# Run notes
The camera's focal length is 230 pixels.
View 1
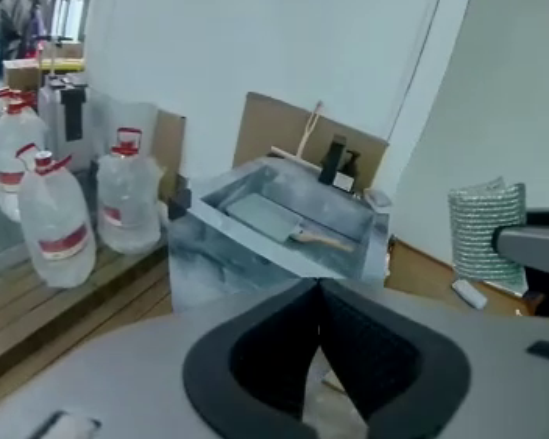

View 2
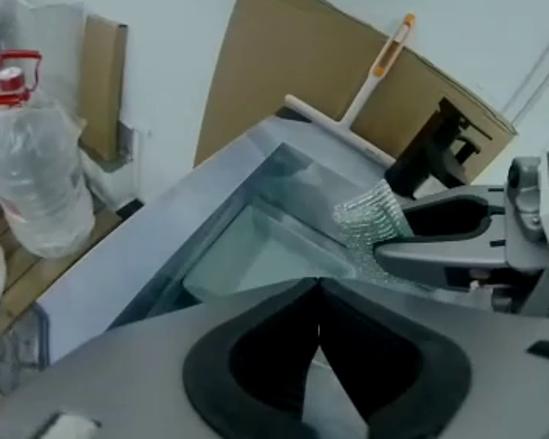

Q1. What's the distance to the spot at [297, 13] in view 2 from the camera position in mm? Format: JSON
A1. {"result_mm": 322}

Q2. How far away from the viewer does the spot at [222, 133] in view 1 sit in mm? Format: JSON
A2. {"result_mm": 1057}

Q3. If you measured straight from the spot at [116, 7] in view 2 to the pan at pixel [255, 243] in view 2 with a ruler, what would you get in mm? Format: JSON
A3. {"result_mm": 774}

